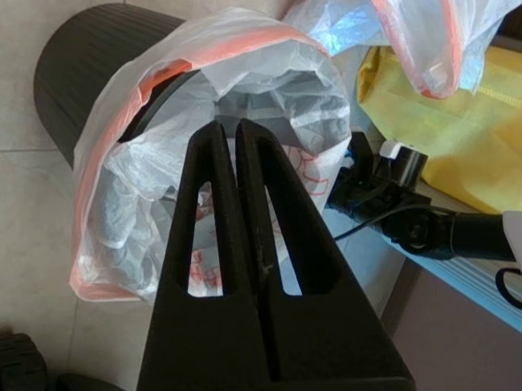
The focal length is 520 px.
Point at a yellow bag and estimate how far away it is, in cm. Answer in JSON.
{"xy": [518, 140], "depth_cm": 70.6}
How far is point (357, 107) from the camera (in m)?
0.890
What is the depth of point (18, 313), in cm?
72.5
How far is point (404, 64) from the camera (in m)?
0.593
